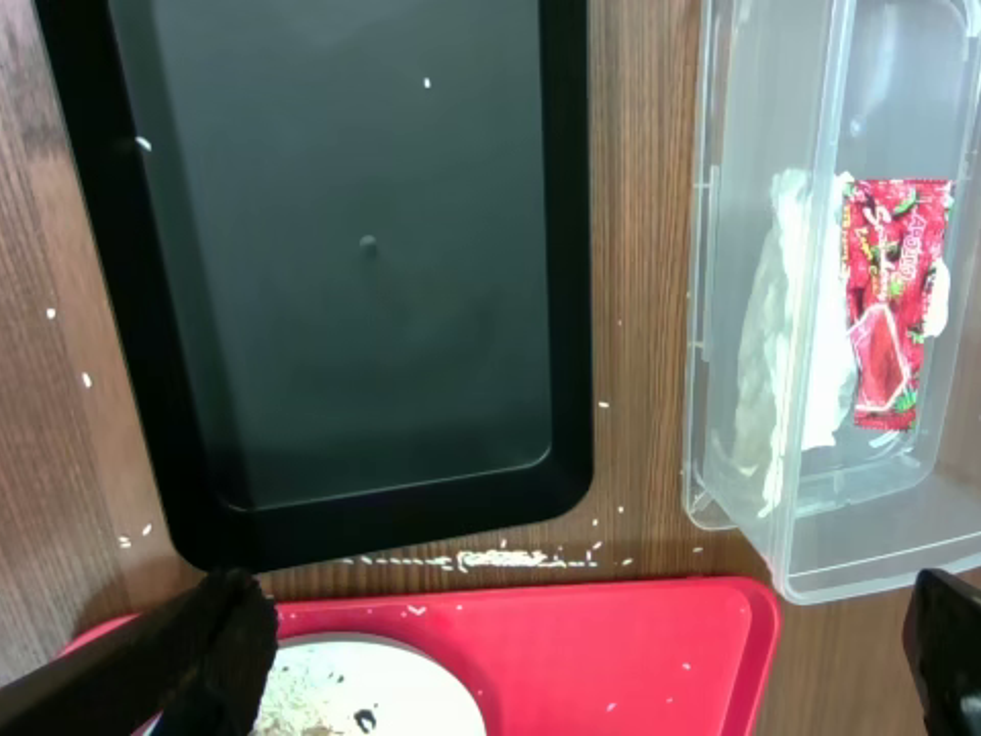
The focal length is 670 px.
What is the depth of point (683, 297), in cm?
35.9
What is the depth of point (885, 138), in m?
0.366
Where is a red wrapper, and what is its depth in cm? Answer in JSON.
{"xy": [896, 207], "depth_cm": 33.5}
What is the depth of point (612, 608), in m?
0.406
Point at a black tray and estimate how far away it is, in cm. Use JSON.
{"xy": [336, 195], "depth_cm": 28.7}
